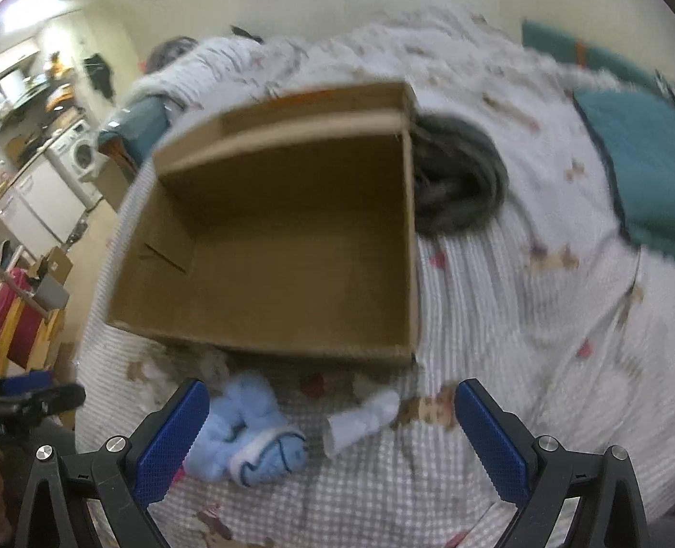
Operator: From where this photo was taken, how far away is the dark grey garment @ column 461, row 191?
Robot: 0.309 m
Operator: please estimate depth for the spot at pixel column 510, row 270
Robot: 0.270 m
Operator: How far is the checked sheet @ column 375, row 507 located from the white sock @ column 365, row 421?
Robot: 0.065 m
Operator: farther from camera: the light blue soft toy @ column 245, row 435 or the checked sheet @ column 375, row 507?
Robot: the light blue soft toy
